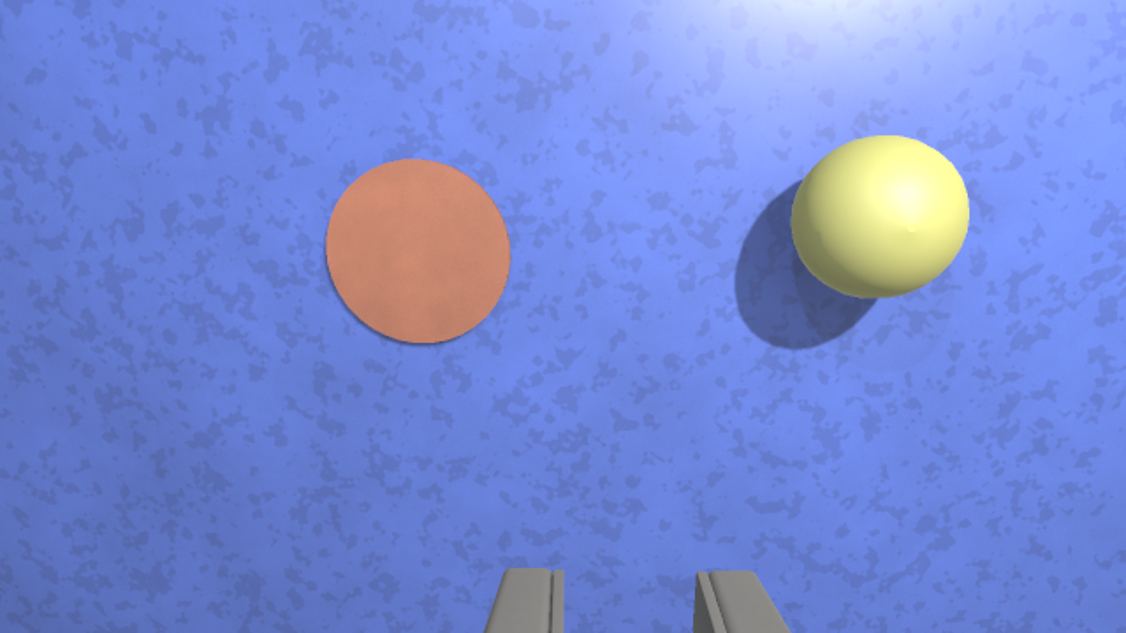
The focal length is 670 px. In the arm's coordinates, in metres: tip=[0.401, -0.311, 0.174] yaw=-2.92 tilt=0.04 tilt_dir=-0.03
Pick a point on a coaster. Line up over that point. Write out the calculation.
Coaster: pixel (417, 250)
Going straight down, the gripper lands at: (605, 293)
Error right in the image ≈ -0.090 m
Error up in the image ≈ 0.020 m
Image right, in the arm's axes = (cos(yaw), sin(yaw)) = (cos(-2.92), sin(-2.92)) = (-0.976, -0.220)
Image up, in the arm's axes = (-sin(yaw), cos(yaw)) = (0.220, -0.976)
Move = error right × image right + error up × image up = -0.090 × (-0.976, -0.220) + 0.020 × (0.220, -0.976) = (0.092, 0.000) m
Target = tip + move = (0.401, -0.311) + (0.092, 0.000) = (0.493, -0.311) m
Length of the move = √(0.092² + 0.000²) = 0.092 m
Already lined up (within 0.02 m)? 0.092 ≥ 0.02, so no
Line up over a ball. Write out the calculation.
Ball: pixel (880, 217)
Going straight down, the gripper lands at: (605, 293)
Error right in the image ≈ 0.099 m
Error up in the image ≈ 0.044 m
Image right, in the arm's axes = (cos(yaw), sin(yaw)) = (cos(-2.92), sin(-2.92)) = (-0.976, -0.220)
Image up, in the arm's axes = (-sin(yaw), cos(yaw)) = (0.220, -0.976)
Move = error right × image right + error up × image up = 0.099 × (-0.976, -0.220) + 0.044 × (0.220, -0.976) = (-0.087, -0.065) m
Target = tip + move = (0.401, -0.311) + (-0.087, -0.065) = (0.314, -0.376) m
Length of the move = √((-0.087)² + (-0.065)²) = 0.109 m
Already lined up (within 0.02 m)? 0.109 ≥ 0.02, so no
